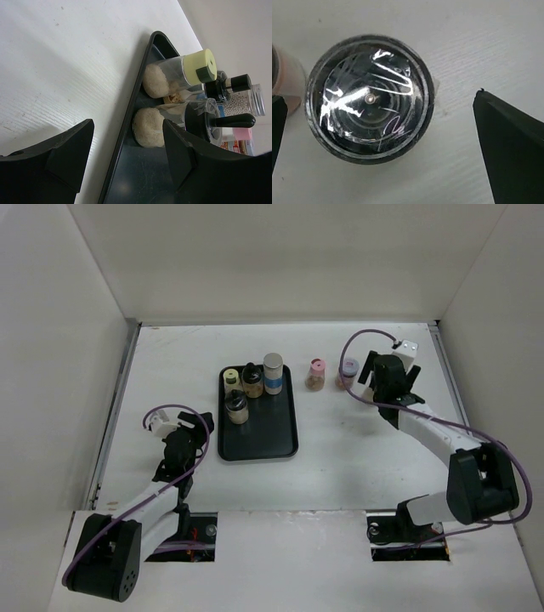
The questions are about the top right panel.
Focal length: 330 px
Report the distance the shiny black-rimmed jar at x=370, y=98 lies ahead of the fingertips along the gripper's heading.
0.5 cm
